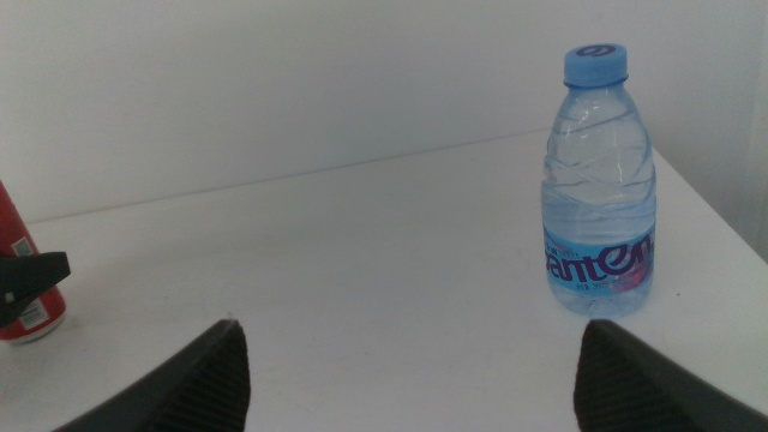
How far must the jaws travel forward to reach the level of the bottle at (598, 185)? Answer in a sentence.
Looking down the gripper's axis, the fingertips are behind the bottle at (598, 185) by 7.4 inches.
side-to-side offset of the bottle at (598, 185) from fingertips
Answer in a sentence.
The left/right gap between the gripper fingers and the bottle at (598, 185) measures 4.4 inches right.
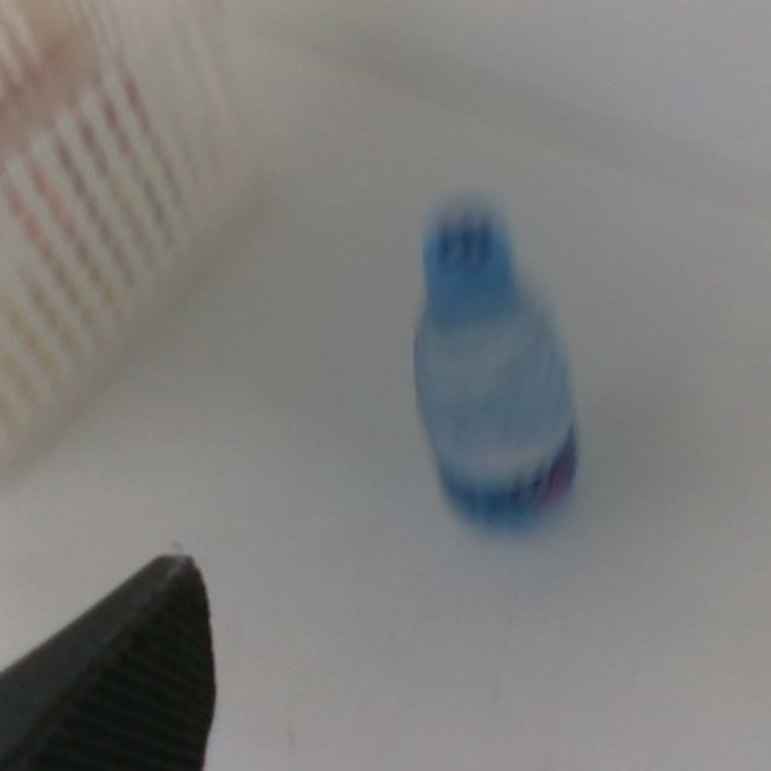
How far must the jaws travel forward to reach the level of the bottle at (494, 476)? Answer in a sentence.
Looking down the gripper's axis, the fingertips are behind the bottle by 11.3 inches.
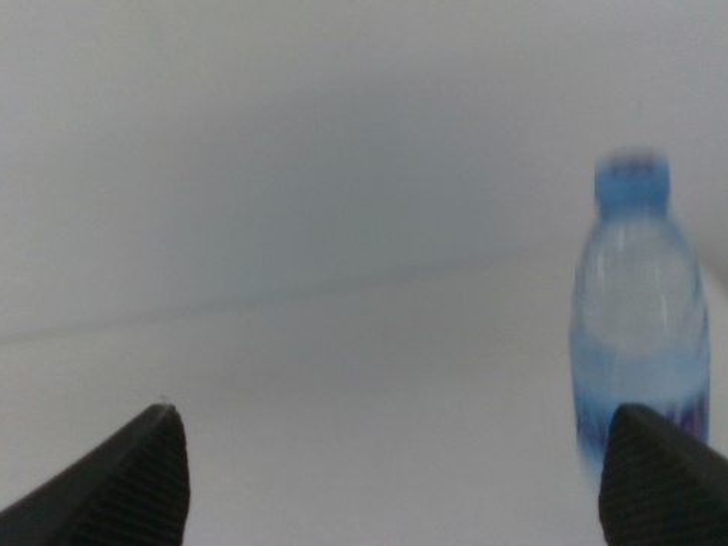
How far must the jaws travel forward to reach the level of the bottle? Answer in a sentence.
Looking down the gripper's axis, the fingertips are behind the bottle by 7.2 inches.
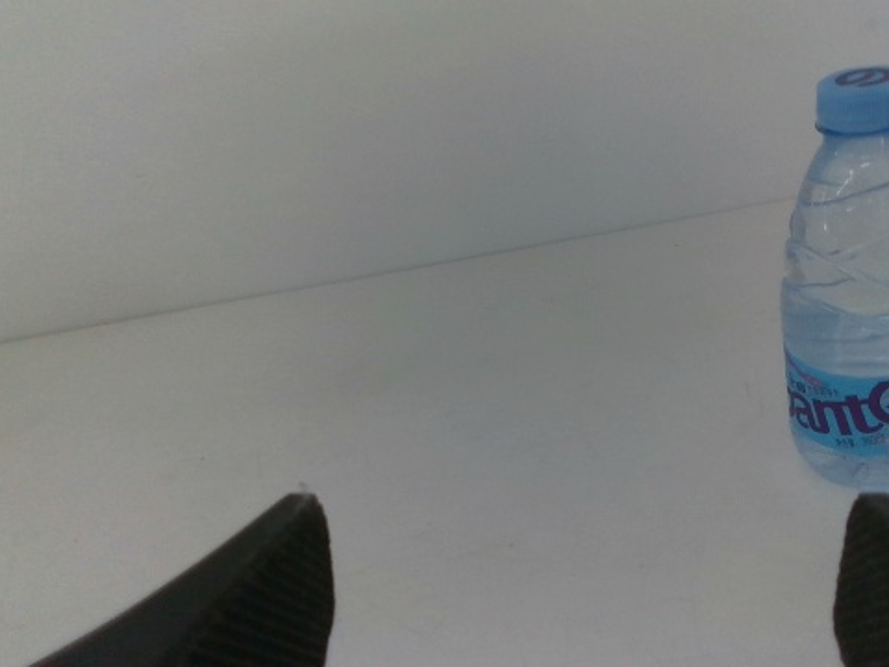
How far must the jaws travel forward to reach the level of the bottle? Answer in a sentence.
Looking down the gripper's axis, the fingertips are behind the bottle by 7.4 inches.
